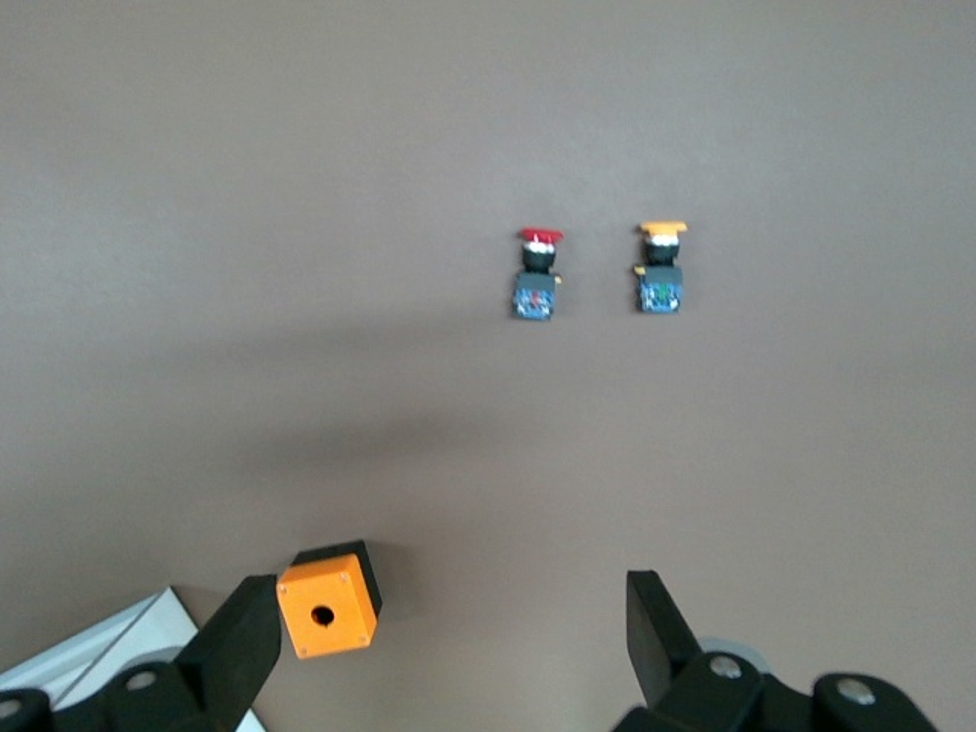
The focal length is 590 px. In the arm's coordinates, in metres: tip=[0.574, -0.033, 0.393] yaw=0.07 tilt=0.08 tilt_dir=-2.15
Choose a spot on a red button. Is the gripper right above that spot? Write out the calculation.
Red button: at (537, 275)
Where the gripper would land: (496, 356)
Offset right in the picture ≈ 0.037 m
Offset up in the picture ≈ 0.075 m
Picture right, in the arm's axes = (cos(yaw), sin(yaw)) = (cos(0.07), sin(0.07)) = (0.998, 0.070)
Picture up, in the arm's axes = (-sin(yaw), cos(yaw)) = (-0.070, 0.998)
Move = offset right × picture right + offset up × picture up = 0.037 × (0.998, 0.070) + 0.075 × (-0.070, 0.998) = (0.032, 0.077) m
Target = tip + move = (0.574, -0.033) + (0.032, 0.077) = (0.606, 0.044) m
Distance to move = √(0.032² + 0.077²) = 0.083 m
Lined up (within 0.02 m)? 0.083 ≥ 0.02, so no
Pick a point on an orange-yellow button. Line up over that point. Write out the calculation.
Orange-yellow button: at (659, 270)
Where the gripper would land: (496, 356)
Offset right in the picture ≈ 0.142 m
Offset up in the picture ≈ 0.078 m
Picture right, in the arm's axes = (cos(yaw), sin(yaw)) = (cos(0.07), sin(0.07)) = (0.998, 0.070)
Picture up, in the arm's axes = (-sin(yaw), cos(yaw)) = (-0.070, 0.998)
Move = offset right × picture right + offset up × picture up = 0.142 × (0.998, 0.070) + 0.078 × (-0.070, 0.998) = (0.136, 0.088) m
Target = tip + move = (0.574, -0.033) + (0.136, 0.088) = (0.710, 0.055) m
Distance to move = √(0.136² + 0.088²) = 0.162 m
Lined up to begin with (within 0.02 m)? 0.162 ≥ 0.02, so no
